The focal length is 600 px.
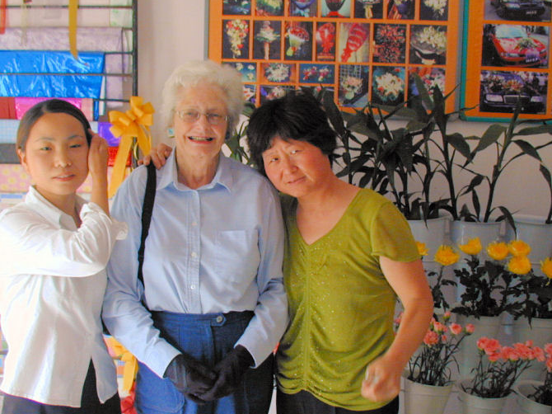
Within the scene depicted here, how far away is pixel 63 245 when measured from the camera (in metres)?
1.31

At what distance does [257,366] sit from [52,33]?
66.1 inches

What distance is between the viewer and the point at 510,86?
8.45ft

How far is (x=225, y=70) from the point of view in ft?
5.27

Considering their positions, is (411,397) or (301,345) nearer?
(301,345)

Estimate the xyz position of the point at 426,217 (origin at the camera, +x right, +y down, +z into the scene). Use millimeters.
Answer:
(522, 38, 2135)

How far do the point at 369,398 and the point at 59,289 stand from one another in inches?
30.2

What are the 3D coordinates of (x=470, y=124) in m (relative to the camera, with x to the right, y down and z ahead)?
(0.81, -0.34, 2.60)

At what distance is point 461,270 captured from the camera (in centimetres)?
210

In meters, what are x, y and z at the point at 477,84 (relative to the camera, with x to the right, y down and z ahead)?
(0.83, -0.50, 2.57)

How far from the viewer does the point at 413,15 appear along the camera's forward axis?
2.56 metres

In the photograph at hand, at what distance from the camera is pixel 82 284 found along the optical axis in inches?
55.7

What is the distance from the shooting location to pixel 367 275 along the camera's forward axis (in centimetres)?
148

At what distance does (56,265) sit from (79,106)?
1236 mm

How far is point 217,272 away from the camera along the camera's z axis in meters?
1.48

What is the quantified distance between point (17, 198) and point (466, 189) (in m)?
1.80

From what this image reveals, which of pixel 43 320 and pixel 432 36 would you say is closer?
pixel 43 320

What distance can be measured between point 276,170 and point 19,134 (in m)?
0.64

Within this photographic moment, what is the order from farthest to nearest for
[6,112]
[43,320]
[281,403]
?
[6,112], [281,403], [43,320]

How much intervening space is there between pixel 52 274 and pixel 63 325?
0.13 m

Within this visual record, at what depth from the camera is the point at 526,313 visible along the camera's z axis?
209 centimetres

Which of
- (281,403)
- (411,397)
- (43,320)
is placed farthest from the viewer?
(411,397)
